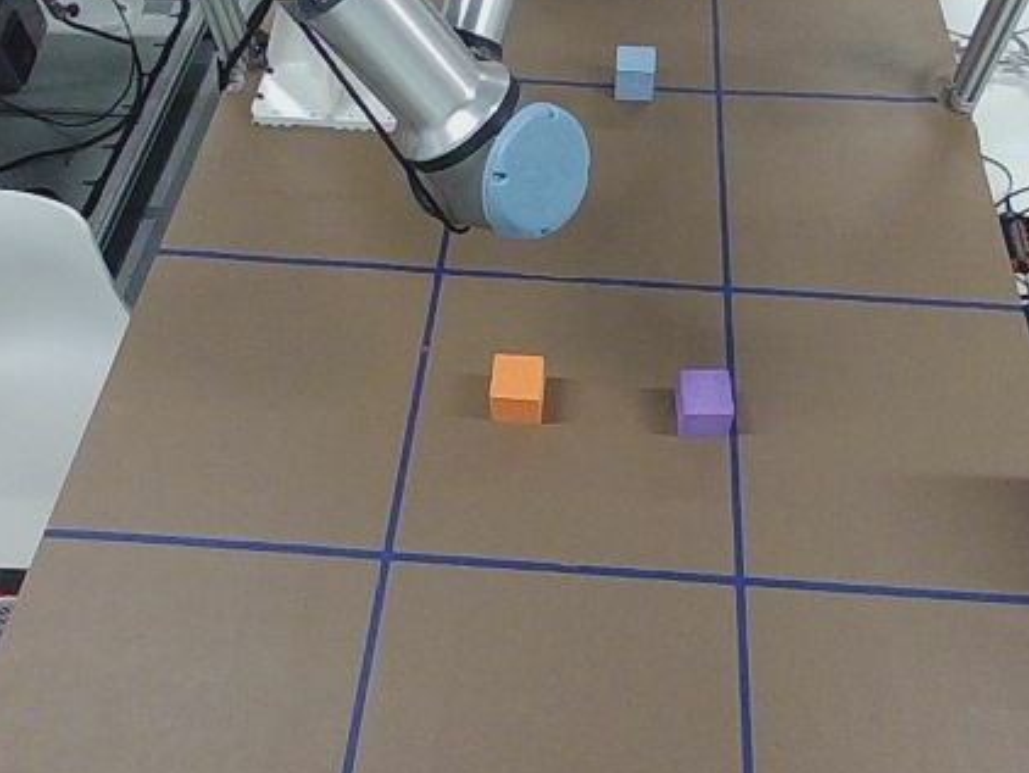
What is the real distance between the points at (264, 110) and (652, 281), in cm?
66.9
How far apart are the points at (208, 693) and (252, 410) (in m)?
0.331
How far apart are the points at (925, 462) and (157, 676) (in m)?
0.895
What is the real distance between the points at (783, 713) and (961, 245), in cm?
70.1
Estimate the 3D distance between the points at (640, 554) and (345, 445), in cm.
37.8
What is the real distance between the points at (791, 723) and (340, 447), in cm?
59.0
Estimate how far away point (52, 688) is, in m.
0.936
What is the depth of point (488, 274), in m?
1.245
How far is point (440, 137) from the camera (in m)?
0.744
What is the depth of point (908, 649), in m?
0.961
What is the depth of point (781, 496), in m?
1.058
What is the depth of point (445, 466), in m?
1.084
